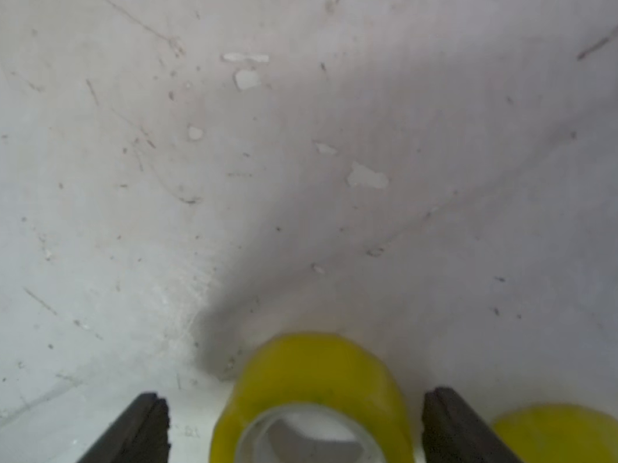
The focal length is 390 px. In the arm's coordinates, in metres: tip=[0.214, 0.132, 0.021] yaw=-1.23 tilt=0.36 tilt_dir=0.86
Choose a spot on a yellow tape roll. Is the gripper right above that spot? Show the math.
Yellow tape roll: pixel (313, 445)
Going straight down, the gripper lands at: (294, 411)
Error right in the image ≈ 0.004 m
Error up in the image ≈ -0.015 m
Image right, in the arm's axes = (cos(yaw), sin(yaw)) = (cos(-1.23), sin(-1.23)) = (0.334, -0.942)
Image up, in the arm's axes = (-sin(yaw), cos(yaw)) = (0.942, 0.334)
Move = error right · image right + error up · image up = 0.004 · (0.334, -0.942) + (-0.015) · (0.942, 0.334) = (-0.013, -0.009) m
New position = tip + move = (0.214, 0.132) + (-0.013, -0.009) = (0.201, 0.123) m
Distance to move = √((-0.013)² + (-0.009)²) = 0.016 m
Lined up (within 0.02 m)? 0.016 < 0.02, so yes
